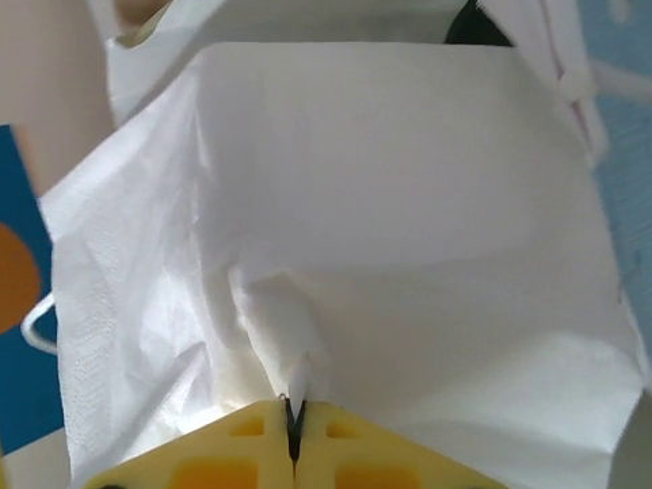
Question: What's the camera depth reading for the point at column 190, row 221? No need to be exact.
Answer: 12 cm

Question: Need depth of the point at column 243, row 73 from the camera. No need to be exact.
Answer: 14 cm

Question: depth check: the point at column 400, row 351 vs the point at column 58, row 72, which is farther
Answer: the point at column 58, row 72

Question: What depth does the camera see the point at column 171, row 222 at? No need to be exact.
Answer: 12 cm

Question: Estimate depth: the point at column 349, row 91. No need to be exact.
Answer: 14 cm

Question: Q: distance between the point at column 400, row 351 and the point at column 171, row 222? No need to be exact.
Answer: 6 cm

Question: How far away from the viewer does the point at column 195, row 431 sit? No need to be exact.
Answer: 8 cm

